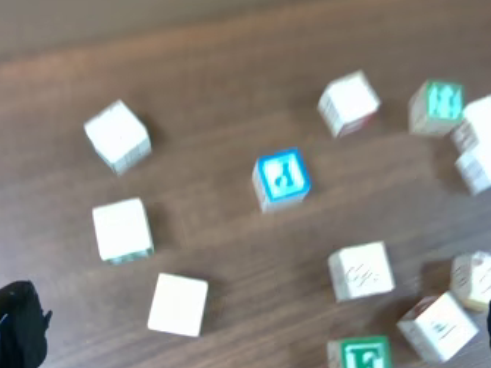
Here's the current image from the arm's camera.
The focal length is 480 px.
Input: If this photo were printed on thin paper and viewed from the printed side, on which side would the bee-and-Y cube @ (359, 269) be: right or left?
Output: Right.
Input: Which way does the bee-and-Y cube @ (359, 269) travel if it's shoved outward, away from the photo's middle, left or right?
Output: Right.
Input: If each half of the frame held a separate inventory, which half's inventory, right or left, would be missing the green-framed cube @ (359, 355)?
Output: Left.
